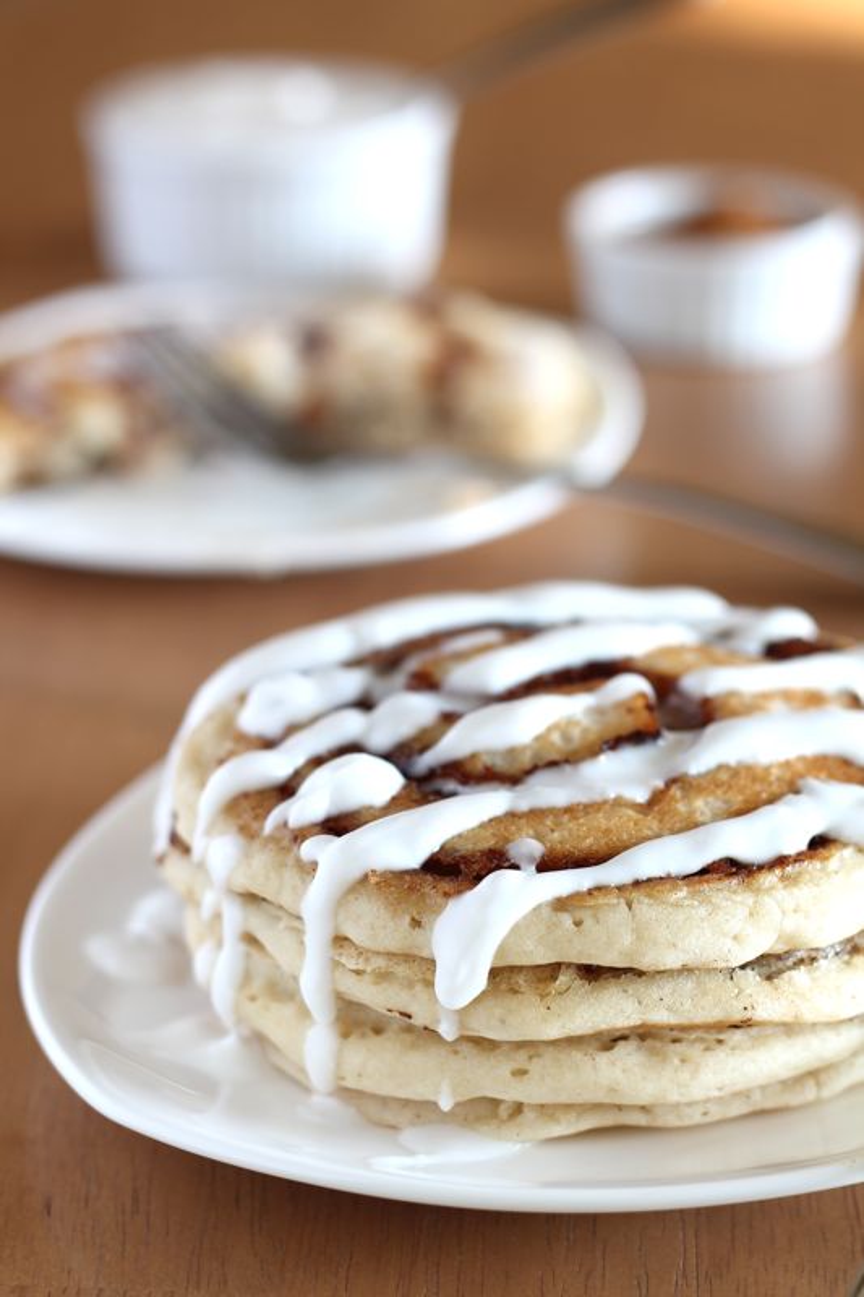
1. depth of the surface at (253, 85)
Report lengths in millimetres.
679 mm
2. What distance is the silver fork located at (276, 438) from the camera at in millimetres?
552 mm
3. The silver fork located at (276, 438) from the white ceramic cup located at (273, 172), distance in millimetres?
107 mm
